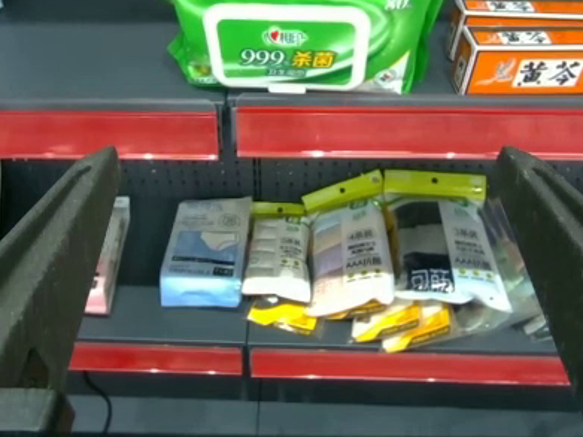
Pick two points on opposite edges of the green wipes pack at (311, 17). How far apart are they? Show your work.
True size ≈ 17.6 cm
Opposite edges: (181, 22), (437, 13)
Apparent size = √((437 - 181)² + (22 - 13)²) = 256 px
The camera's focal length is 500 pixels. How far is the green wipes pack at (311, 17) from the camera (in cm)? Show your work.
Distance = focal length × true size / apparent size = 500 × 17.6 / 256 = 34.4 cm
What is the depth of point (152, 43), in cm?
46.8
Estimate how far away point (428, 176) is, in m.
0.80
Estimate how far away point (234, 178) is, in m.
0.83
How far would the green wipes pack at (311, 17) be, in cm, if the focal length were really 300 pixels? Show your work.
Distance = focal length × true size / apparent size = 300 × 17.6 / 256 = 20.6 cm
